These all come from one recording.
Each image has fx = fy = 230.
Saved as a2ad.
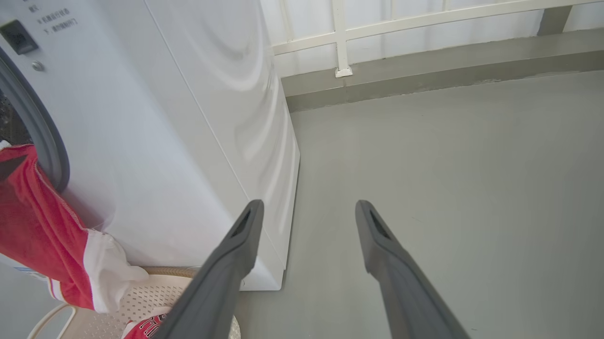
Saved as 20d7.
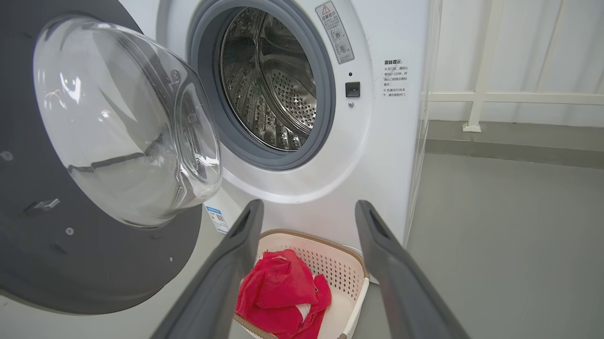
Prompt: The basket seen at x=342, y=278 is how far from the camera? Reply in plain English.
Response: Around 564 mm.

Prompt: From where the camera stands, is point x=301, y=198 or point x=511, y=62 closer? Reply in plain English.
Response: It looks like point x=301, y=198 is nearer.

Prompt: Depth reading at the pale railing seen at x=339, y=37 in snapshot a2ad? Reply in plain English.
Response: It's about 952 mm away.

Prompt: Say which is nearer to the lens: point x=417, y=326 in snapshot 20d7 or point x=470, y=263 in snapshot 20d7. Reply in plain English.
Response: That's point x=417, y=326 in snapshot 20d7.

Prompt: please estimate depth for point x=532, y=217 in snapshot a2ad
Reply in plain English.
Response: 467 mm.

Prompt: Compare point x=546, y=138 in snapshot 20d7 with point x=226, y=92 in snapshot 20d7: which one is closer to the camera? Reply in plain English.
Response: Point x=226, y=92 in snapshot 20d7 is closest.

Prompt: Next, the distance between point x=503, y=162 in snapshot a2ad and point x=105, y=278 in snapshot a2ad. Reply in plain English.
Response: Approximately 875 mm.

